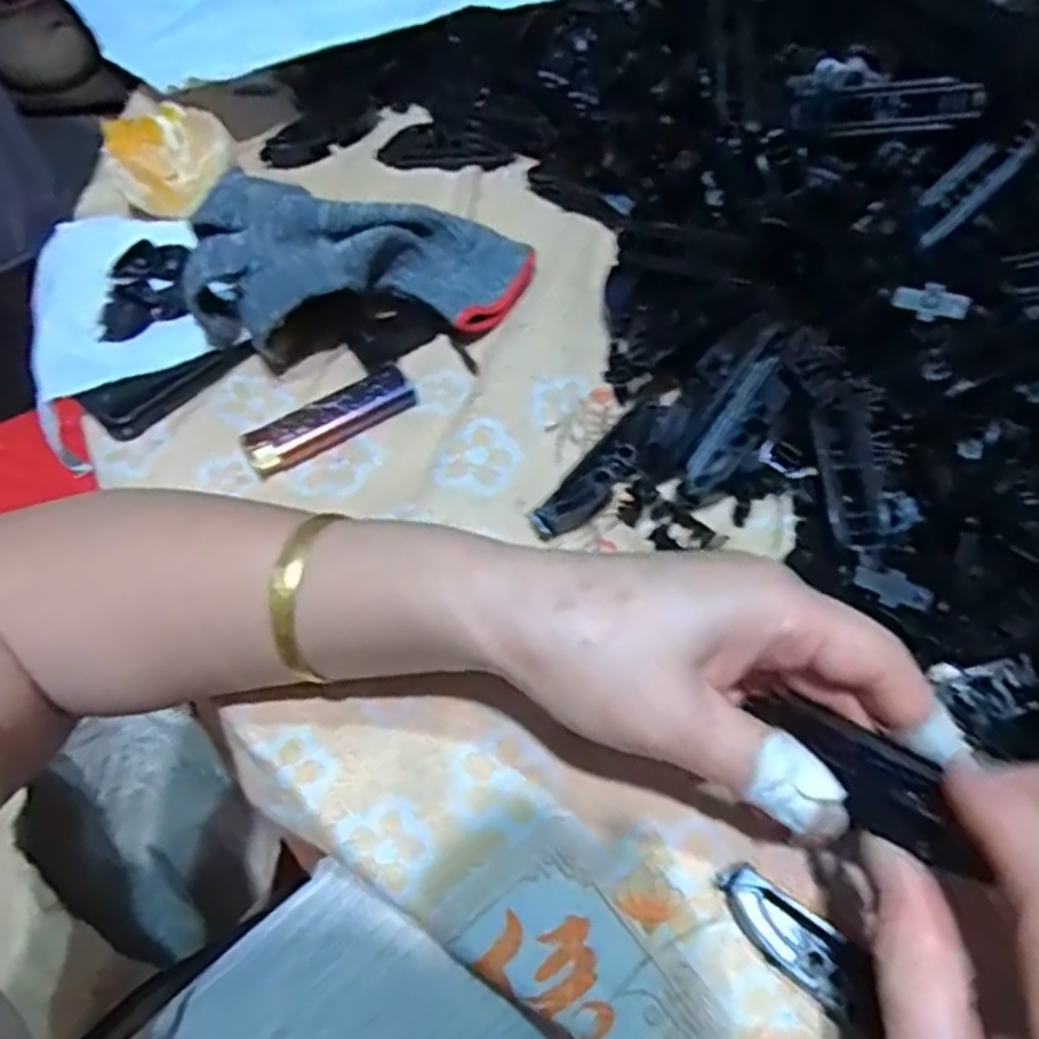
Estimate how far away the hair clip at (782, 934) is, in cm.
24.8
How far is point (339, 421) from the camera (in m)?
0.369
